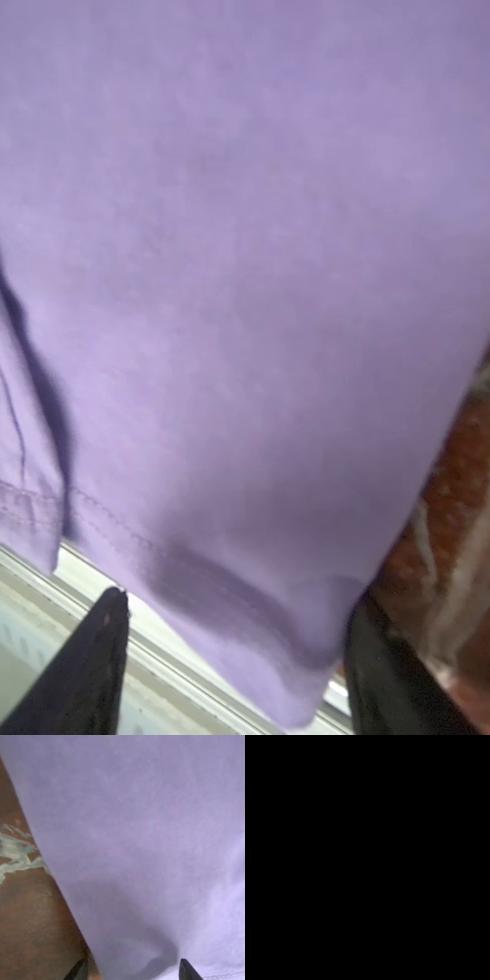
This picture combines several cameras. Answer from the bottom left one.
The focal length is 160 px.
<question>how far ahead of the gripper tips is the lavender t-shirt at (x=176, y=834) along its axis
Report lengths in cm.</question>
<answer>About 1.5 centimetres.</answer>
